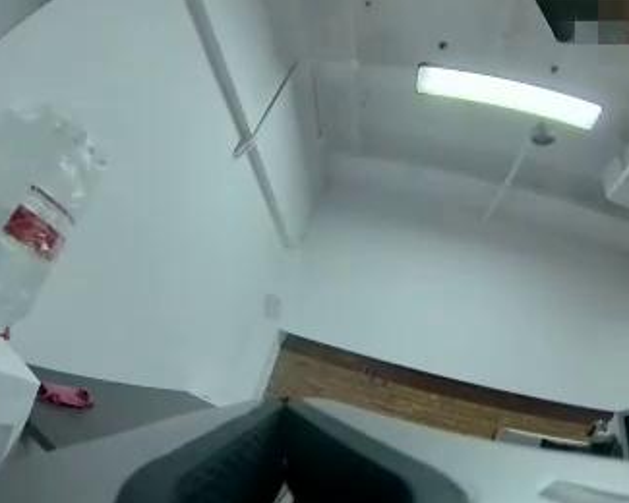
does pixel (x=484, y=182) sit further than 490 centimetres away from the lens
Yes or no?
no
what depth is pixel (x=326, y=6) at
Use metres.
1.603 metres
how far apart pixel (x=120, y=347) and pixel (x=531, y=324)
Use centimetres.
270.2 centimetres
